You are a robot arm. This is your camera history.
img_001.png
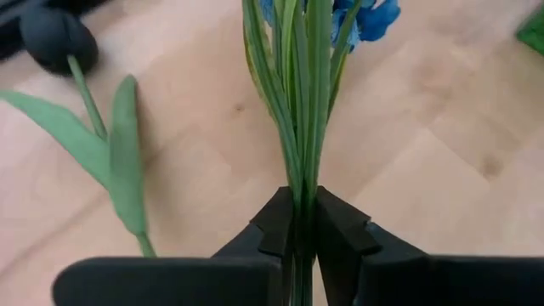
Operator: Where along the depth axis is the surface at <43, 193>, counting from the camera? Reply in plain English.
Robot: It's about 14.5 centimetres away.
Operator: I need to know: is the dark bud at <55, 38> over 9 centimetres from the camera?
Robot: Yes
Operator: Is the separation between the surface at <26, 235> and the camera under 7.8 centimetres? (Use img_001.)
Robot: No
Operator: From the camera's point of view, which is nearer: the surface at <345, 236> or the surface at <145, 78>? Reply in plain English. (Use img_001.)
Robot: The surface at <345, 236> is the nearer one.
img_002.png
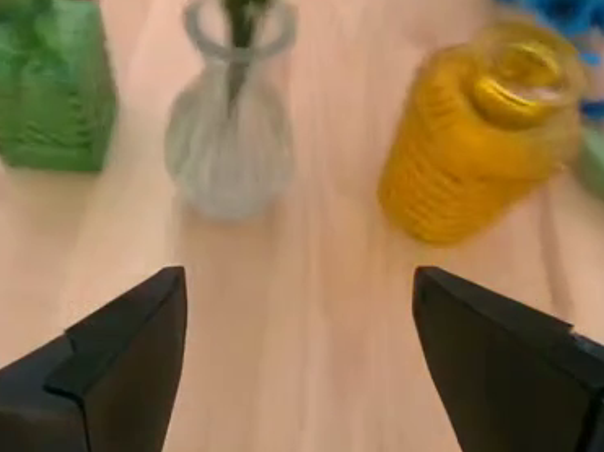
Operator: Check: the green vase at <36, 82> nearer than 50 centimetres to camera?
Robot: Yes
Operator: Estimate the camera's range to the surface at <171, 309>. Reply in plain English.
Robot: 9.0 centimetres.
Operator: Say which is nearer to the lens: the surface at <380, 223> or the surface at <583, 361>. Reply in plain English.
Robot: the surface at <583, 361>
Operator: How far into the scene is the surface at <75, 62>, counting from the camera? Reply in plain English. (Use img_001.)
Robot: Depth: 15.3 centimetres.
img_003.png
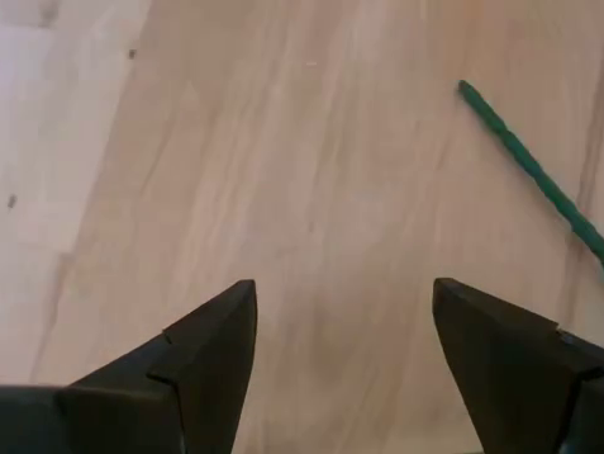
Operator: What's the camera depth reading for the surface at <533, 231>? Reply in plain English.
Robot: That's 14.2 centimetres.
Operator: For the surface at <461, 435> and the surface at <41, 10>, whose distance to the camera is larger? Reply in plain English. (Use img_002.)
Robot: The more distant is the surface at <41, 10>.
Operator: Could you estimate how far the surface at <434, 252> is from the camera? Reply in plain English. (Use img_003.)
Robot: The camera is 14.6 centimetres from the surface at <434, 252>.
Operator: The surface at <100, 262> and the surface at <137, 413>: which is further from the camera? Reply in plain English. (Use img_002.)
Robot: My answer is the surface at <100, 262>.
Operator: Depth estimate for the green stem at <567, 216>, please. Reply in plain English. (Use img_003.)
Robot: Maybe 13.9 centimetres.
